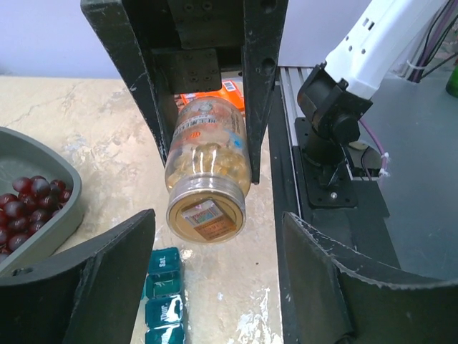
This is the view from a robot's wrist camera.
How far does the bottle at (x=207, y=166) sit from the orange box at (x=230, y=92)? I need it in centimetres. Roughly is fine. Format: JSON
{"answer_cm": 44}
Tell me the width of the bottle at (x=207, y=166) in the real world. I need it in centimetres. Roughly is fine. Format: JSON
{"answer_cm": 5}
